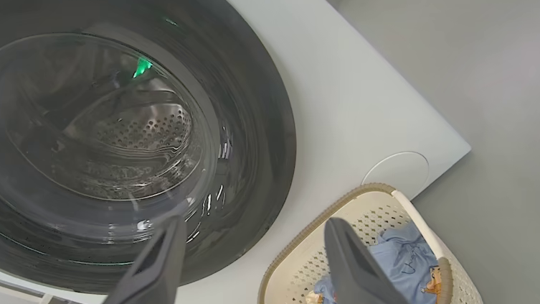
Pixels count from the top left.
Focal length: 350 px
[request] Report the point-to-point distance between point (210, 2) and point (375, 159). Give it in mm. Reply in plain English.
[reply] 318mm or so.
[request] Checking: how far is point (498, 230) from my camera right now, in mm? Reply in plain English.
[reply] Point (498, 230) sits about 491mm away.
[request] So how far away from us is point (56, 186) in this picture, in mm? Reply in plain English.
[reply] Approximately 477mm.
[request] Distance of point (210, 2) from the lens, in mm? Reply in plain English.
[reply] Roughly 330mm from the viewpoint.
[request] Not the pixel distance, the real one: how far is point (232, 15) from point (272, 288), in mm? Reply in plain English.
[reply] Best guess: 431mm.
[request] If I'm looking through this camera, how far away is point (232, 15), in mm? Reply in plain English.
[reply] 340mm.
